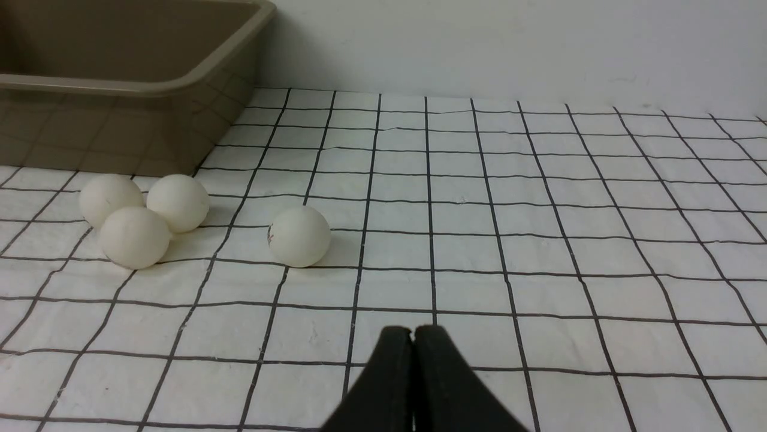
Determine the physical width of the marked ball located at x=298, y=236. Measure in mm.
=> 40 millimeters.
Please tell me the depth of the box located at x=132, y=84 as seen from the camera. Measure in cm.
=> 36.8 centimeters.
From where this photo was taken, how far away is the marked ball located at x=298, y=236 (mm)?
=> 339 millimeters.
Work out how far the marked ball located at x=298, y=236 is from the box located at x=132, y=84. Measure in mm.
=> 157 millimeters.
